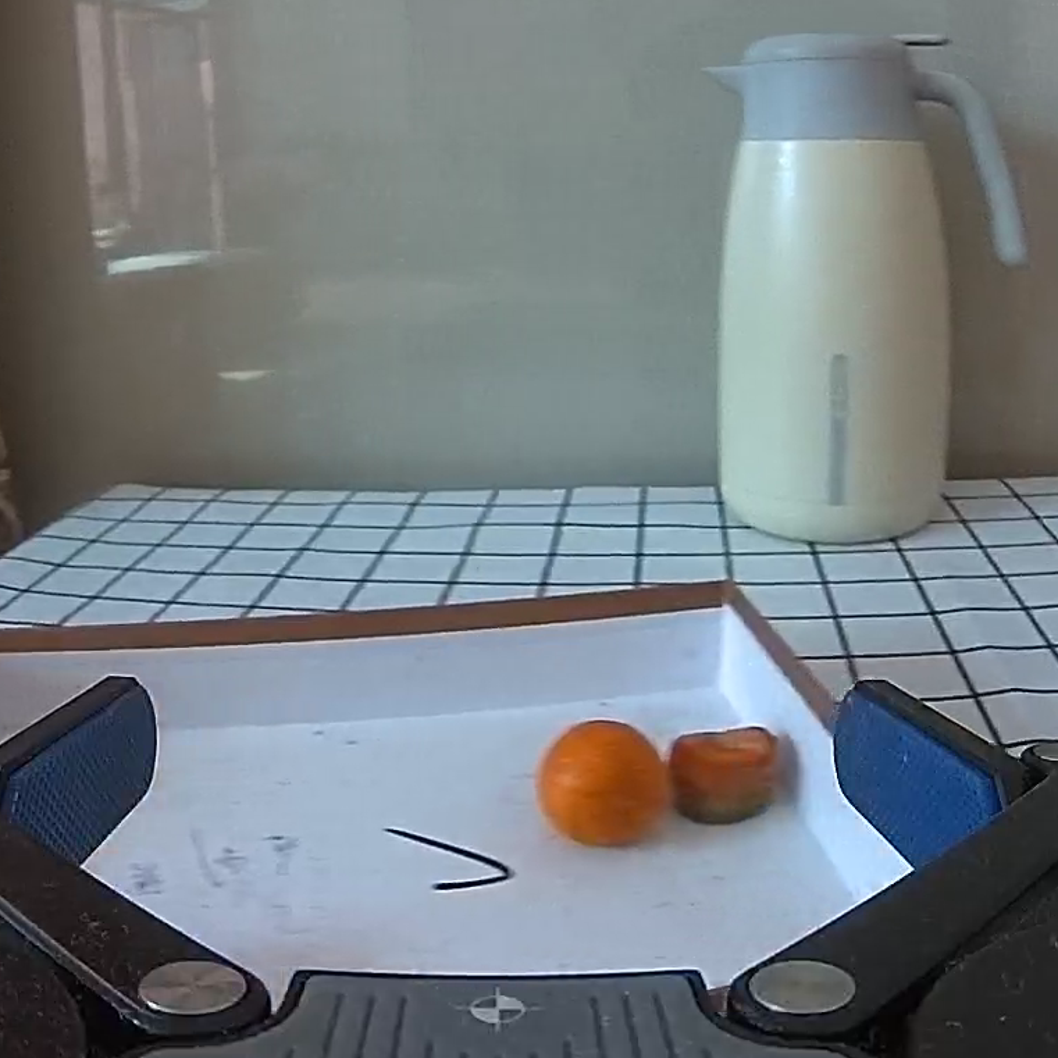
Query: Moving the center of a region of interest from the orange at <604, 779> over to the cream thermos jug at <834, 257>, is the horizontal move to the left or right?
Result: Right
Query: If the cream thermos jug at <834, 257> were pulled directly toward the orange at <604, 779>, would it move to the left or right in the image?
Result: Left
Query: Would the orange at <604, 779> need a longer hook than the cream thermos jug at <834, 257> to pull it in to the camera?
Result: No
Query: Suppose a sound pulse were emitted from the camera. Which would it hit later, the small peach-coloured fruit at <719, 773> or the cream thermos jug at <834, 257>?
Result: The cream thermos jug
